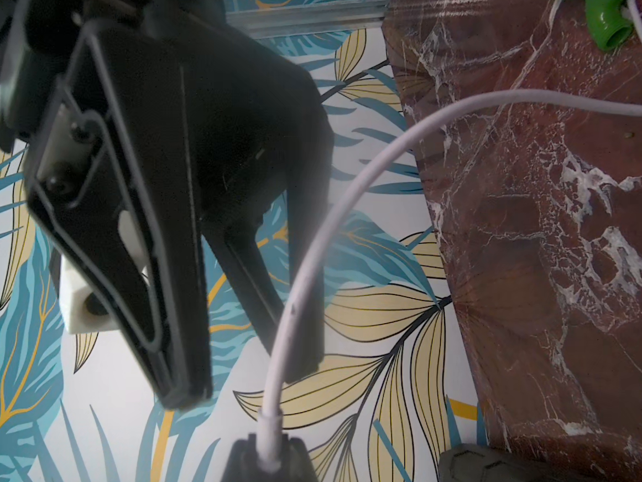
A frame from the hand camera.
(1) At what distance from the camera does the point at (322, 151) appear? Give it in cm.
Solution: about 12.6 cm
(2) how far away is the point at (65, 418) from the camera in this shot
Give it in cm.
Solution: about 48.2 cm
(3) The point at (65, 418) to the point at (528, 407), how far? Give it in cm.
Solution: about 59.7 cm
